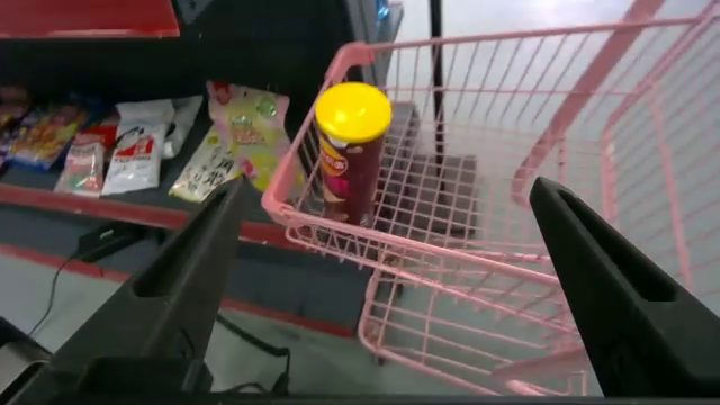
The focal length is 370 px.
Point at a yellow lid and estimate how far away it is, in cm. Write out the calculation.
Pixel: (353, 110)
Endpoints: (315, 112), (390, 112)
Size in pixels = 390 − 315 = 75 px
True size ≈ 6.7 cm
Distance = focal length × true size / size in pixels = 370 × 6.7 / 75 = 33.1 cm
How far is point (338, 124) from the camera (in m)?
0.321
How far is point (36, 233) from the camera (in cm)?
129.2
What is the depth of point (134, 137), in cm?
79.2
